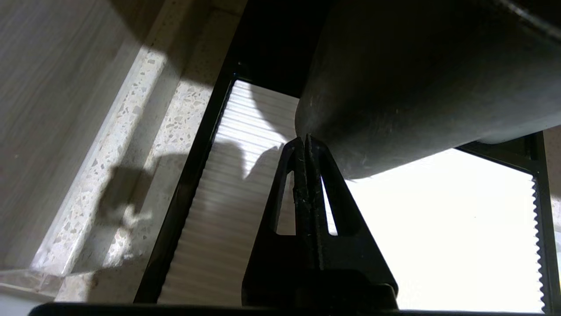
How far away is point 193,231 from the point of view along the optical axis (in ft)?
0.46

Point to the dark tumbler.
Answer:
[416, 88]

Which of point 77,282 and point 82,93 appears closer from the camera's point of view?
point 82,93

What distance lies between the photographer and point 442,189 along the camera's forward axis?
0.17 m

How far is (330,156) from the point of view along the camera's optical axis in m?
0.12

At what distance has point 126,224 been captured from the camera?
0.593ft

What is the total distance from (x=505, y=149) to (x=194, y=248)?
0.21 meters

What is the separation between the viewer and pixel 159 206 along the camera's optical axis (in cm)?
18.7

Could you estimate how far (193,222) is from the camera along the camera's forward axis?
14.1 cm

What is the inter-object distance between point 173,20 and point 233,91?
6.7 centimetres

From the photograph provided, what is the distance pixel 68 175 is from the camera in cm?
14.1

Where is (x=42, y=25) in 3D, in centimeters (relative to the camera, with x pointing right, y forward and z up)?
(-8.9, 10.7, 5.1)

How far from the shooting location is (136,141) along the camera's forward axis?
16.8cm

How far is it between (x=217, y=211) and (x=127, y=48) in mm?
106

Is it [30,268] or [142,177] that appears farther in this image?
[142,177]

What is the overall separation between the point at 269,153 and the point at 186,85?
96 millimetres

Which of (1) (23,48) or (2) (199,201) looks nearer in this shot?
(1) (23,48)

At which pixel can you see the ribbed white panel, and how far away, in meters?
[228, 210], 0.146 meters

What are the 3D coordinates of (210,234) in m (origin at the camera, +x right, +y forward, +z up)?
(-0.034, 0.141, -0.035)
